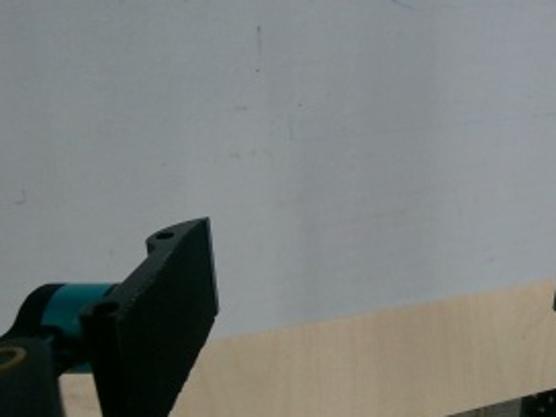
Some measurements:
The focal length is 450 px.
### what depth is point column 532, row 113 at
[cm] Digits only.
28.4

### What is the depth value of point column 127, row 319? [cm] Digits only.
6.7

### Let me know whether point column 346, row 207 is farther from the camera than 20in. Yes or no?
No.

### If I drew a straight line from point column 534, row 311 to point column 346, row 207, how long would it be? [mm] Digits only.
179

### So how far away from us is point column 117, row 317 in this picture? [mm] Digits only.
65

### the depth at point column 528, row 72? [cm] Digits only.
27.7

